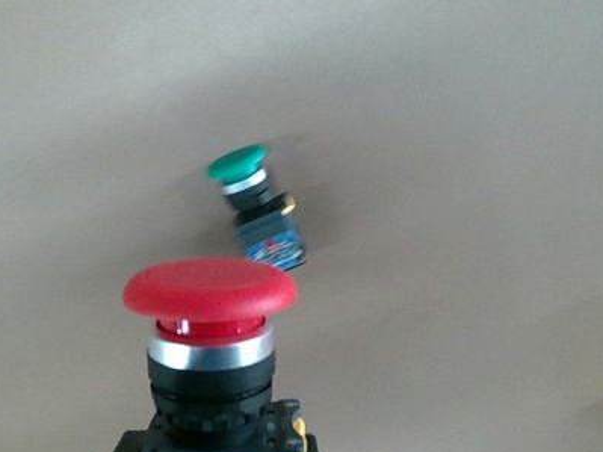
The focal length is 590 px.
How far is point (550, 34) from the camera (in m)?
0.351
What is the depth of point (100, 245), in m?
0.392
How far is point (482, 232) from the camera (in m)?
0.391
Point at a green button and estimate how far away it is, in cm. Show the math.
Location: (238, 164)
Edge pixels: (212, 178), (268, 150)
Span in the image = √((268 - 212)² + (178 - 150)²) = 63 px
Real span ≈ 3.7 cm
Depth = focal length · real span / span in the image = 590 · 3.7 / 63 = 34.7 cm
